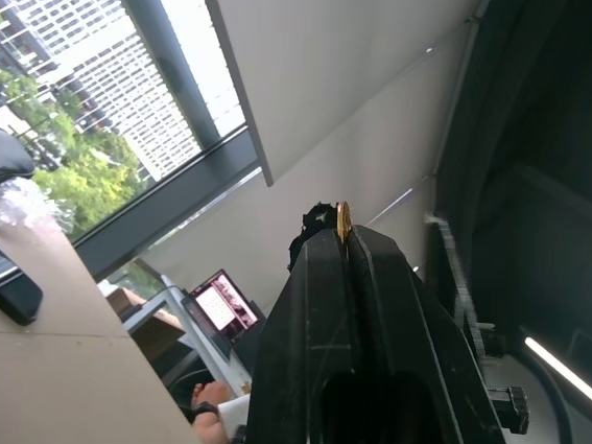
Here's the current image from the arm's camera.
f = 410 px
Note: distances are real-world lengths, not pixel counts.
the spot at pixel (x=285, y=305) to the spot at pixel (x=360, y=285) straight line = 0.014 m
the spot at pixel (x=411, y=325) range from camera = 0.063 m
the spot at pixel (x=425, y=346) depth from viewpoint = 0.060 m
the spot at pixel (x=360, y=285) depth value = 0.073 m
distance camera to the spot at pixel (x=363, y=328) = 0.066 m
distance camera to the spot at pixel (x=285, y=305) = 0.070 m
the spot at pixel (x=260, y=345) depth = 0.066 m
